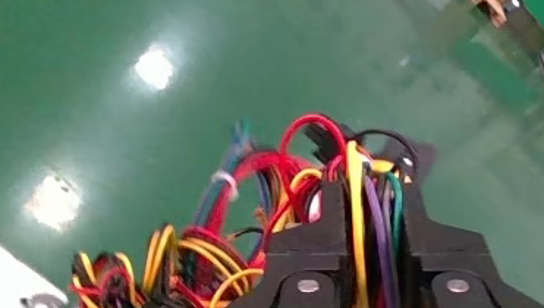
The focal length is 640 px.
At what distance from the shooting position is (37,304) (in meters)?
0.247

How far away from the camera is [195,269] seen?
0.912ft

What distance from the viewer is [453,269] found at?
11.5cm

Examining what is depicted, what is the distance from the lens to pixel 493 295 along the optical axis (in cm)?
10.6
